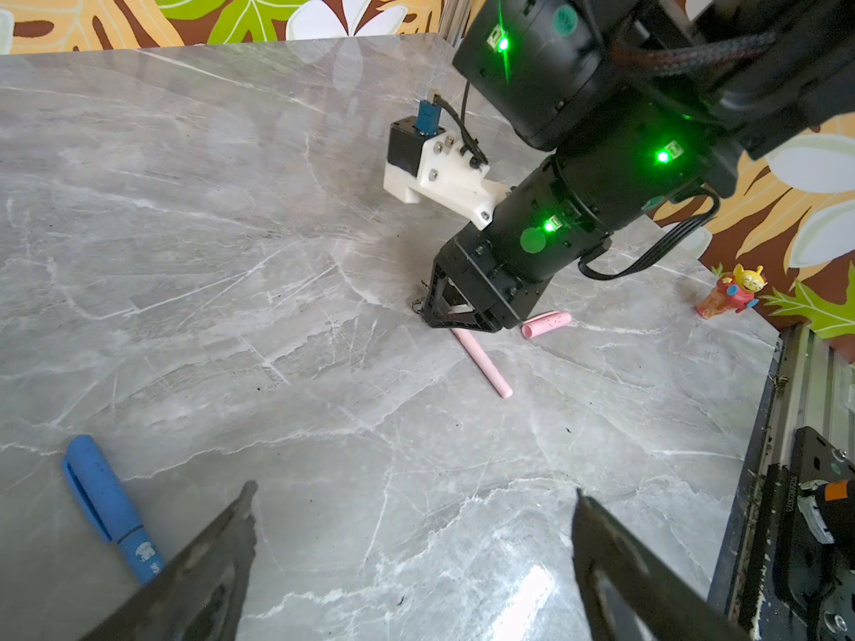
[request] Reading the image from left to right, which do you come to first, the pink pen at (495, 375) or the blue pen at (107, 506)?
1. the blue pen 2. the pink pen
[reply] 1
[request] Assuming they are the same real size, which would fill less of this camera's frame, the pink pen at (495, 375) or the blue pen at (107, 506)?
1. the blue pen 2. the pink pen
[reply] 2
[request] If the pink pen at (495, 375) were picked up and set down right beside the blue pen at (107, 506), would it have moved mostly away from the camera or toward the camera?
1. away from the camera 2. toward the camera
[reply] 2
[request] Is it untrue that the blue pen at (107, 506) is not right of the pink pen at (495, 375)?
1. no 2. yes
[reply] 1
